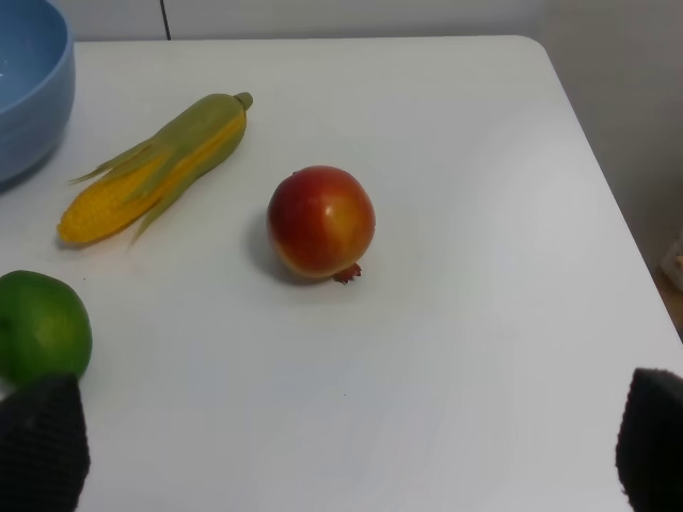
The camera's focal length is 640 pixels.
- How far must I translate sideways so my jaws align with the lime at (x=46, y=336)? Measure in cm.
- left by 17.1 centimetres
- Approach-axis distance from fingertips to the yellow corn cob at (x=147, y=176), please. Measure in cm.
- 37.2 centimetres
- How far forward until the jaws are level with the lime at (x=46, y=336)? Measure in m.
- 0.228 metres
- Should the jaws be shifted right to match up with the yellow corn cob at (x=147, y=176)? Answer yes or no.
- no
